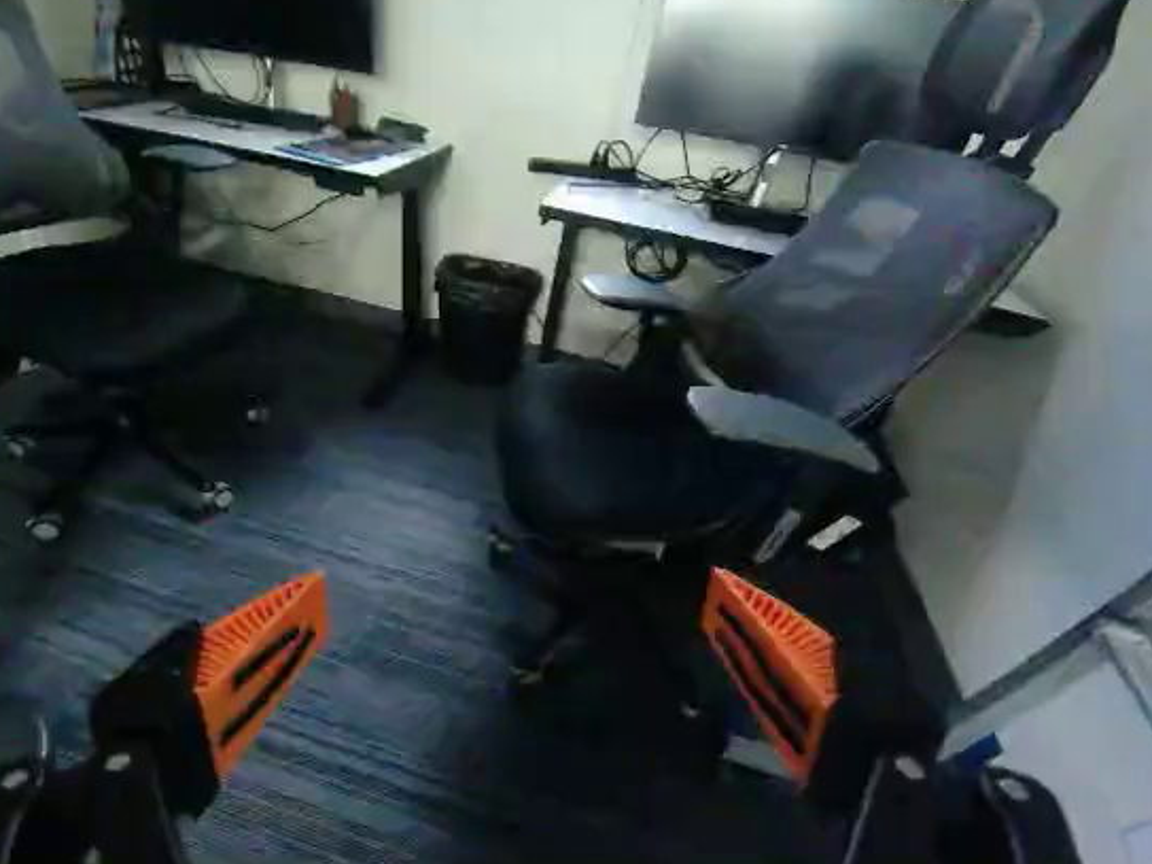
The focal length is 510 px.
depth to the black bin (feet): 5.6
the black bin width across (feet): 1.0
